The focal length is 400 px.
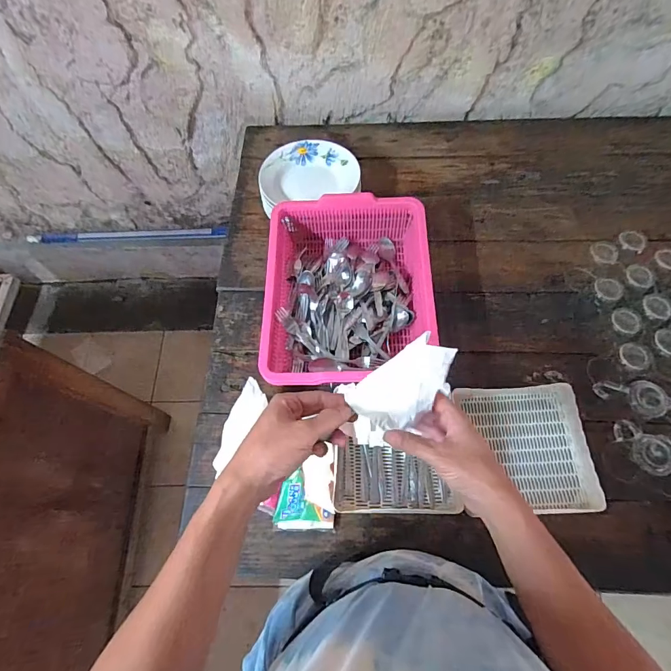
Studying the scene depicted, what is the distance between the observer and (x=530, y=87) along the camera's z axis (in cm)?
102.0

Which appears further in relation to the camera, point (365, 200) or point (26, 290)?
point (26, 290)

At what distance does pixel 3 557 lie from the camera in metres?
0.784

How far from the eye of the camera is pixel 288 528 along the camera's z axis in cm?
68.0

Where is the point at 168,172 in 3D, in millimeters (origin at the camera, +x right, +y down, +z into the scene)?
(-551, -538, 1327)

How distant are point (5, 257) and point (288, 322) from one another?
5.139 feet

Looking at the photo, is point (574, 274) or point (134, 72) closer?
point (574, 274)

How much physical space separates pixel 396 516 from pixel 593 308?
56.5cm

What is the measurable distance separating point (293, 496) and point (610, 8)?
1.163 metres

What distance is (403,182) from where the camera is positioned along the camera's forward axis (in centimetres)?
97.1

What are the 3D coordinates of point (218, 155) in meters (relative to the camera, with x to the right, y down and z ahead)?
(-0.369, -0.568, 1.270)

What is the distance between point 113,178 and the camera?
53.65 inches

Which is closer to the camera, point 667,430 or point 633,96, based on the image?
point 667,430

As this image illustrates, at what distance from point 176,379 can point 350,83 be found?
1.204 m

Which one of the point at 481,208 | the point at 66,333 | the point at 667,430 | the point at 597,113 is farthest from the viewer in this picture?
the point at 66,333

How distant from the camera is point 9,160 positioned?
129.9cm

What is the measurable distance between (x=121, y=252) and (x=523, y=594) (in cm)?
173.4

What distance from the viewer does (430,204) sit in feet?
3.119

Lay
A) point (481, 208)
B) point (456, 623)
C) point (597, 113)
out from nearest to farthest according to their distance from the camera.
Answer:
1. point (456, 623)
2. point (481, 208)
3. point (597, 113)

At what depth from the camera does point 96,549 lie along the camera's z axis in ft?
3.343

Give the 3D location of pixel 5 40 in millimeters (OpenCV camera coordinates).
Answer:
(-772, -690, 942)

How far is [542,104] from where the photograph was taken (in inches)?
42.06

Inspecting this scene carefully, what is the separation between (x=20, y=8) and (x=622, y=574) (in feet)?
5.322
